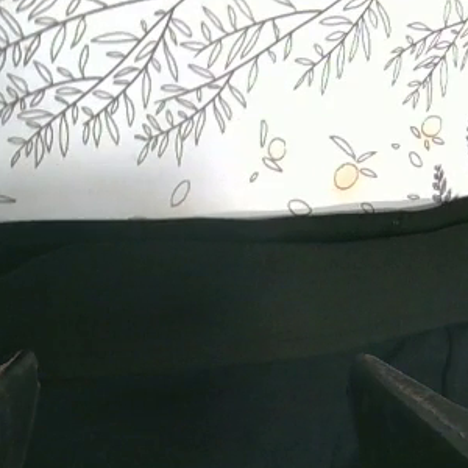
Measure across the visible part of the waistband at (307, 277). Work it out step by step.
Actual size ≈ 4.3 cm
Opposite edges: (301, 219), (315, 354)
Size in pixels = √((315 - 301)² + (354 - 219)²) = 136 px
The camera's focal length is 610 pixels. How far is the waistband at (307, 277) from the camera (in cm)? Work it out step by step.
Depth = focal length × actual size / size in pixels = 610 × 4.3 / 136 = 19.3 cm
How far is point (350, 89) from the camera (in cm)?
17.0
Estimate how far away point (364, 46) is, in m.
0.166
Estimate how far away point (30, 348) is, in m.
0.150
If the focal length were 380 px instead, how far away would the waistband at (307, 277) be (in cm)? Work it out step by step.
Depth = focal length × actual size / size in pixels = 380 × 4.3 / 136 = 12.0 cm
